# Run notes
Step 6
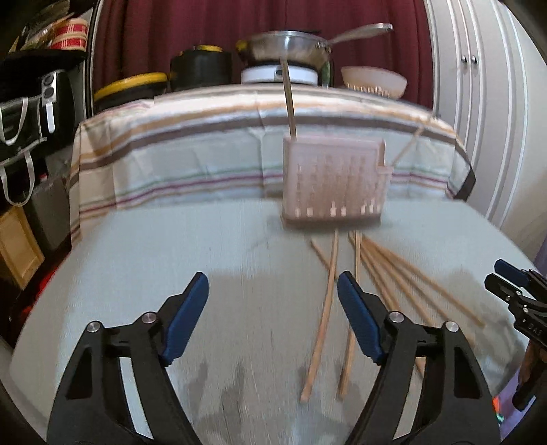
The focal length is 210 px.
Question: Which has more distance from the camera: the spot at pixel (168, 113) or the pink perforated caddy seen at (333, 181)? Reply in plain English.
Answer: Looks like the spot at pixel (168, 113).

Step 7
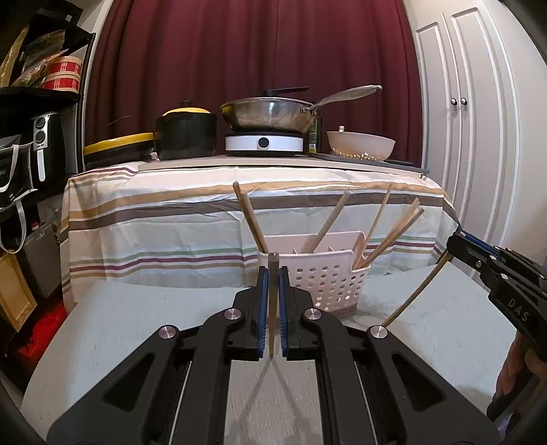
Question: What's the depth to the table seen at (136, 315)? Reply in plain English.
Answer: Depth: 310 millimeters.

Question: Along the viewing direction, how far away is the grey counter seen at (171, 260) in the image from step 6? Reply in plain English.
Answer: Depth: 268 millimeters.

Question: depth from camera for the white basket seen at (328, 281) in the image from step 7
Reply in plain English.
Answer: Roughly 303 millimeters from the viewpoint.

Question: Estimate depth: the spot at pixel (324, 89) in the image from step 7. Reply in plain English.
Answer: Looks like 866 millimeters.

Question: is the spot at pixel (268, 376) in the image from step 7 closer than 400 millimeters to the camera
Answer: yes

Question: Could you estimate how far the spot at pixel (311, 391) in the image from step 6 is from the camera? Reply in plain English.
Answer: It's 129 millimeters away.

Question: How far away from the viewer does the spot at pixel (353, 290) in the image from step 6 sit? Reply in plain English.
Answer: The spot at pixel (353, 290) in the image from step 6 sits about 93 millimeters away.

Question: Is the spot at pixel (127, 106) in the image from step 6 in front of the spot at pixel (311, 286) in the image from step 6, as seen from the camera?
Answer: no

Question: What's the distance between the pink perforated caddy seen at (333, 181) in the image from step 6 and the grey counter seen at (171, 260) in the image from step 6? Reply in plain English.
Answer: ~260 millimeters

